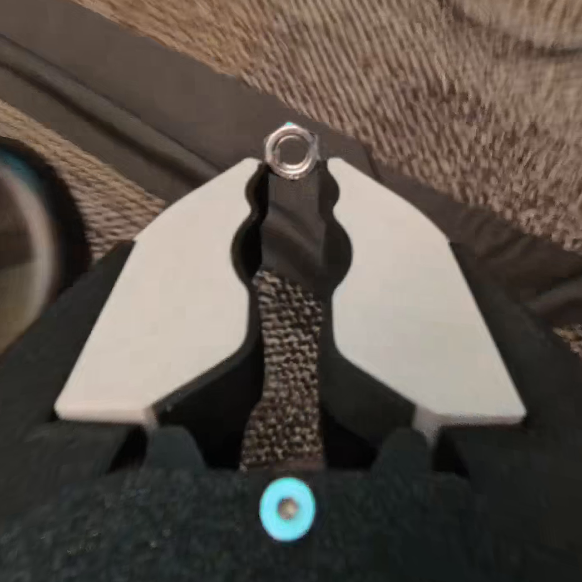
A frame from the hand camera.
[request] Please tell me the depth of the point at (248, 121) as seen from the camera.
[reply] 325 mm
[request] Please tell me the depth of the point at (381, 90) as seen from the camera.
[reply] 306 mm
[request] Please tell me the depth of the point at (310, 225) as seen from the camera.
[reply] 325 mm
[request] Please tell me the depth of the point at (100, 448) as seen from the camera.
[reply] 65 mm
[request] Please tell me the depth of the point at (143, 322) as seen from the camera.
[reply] 79 mm
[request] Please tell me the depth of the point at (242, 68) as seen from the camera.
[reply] 322 mm
